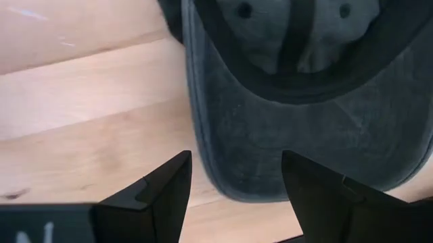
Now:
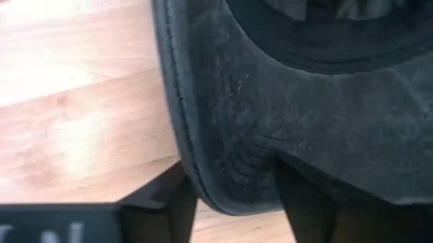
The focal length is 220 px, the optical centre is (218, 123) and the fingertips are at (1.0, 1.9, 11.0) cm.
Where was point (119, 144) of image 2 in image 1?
[161, 145]
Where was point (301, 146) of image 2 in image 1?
[279, 153]
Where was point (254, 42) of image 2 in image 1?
[244, 86]
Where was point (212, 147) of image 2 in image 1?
[218, 149]
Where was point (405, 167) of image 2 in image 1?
[353, 165]
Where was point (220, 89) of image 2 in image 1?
[222, 113]
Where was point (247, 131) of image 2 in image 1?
[241, 141]
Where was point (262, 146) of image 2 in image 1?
[252, 152]
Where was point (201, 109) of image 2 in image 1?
[211, 124]
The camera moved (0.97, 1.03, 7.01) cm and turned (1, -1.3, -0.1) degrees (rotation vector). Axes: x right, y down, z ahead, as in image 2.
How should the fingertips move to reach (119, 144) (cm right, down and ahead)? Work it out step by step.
In image 1: (161, 145)
Lens distortion: small
Without the rotation = (161, 145) rotated by (-1, 1.3, 0.1) degrees = (166, 149)
Disparity in x = 166 - 119 = 47 px
Pixels from centre = 166 - 218 = -52 px
Depth = (focal length * move right - pixels from centre * move ahead) / disparity = (220 * 0.97 - (-52) * 7.01) / 47 = (213.4 - (-364.52)) / 47 = 577.92 / 47 = 12.3 cm
Right of the camera = (x - centre x) * depth / focal length = (119 - 218) * 12.3 / 220 = -5.5 cm
Down from the camera = (y - centre y) * depth / focal length = (144 - 123) * 12.3 / 220 = 1.2 cm
From the fingertips = (right, down, depth) - fingertips = (-5.5, 1.2, 12.3) - (1.0, 1.9, 11.0) = (-6.5, -0.7, 1.3) cm
Between the fingers? no
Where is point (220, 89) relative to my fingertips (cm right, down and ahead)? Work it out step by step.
In image 1: (222, 113)
Lens distortion: small
Without the rotation = (222, 113) rotated by (-1, 1.3, 0.1) degrees = (227, 117)
Disparity in y = 117 - 89 = 28 px
Pixels from centre = 117 - 123 = -6 px
Depth = (focal length * move down - pixels from centre * move ahead) / disparity = (220 * 1.03 - (-6) * 7.01) / 28 = (226.6 - (-42.06)) / 28 = 268.66 / 28 = 9.6 cm
Right of the camera = (x - centre x) * depth / focal length = (220 - 218) * 9.6 / 220 = 0.1 cm
Down from the camera = (y - centre y) * depth / focal length = (89 - 123) * 9.6 / 220 = -1.5 cm
From the fingertips = (right, down, depth) - fingertips = (0.1, -1.5, 9.6) - (1.0, 1.9, 11.0) = (-0.9, -3.4, -1.4) cm
Between the fingers? no
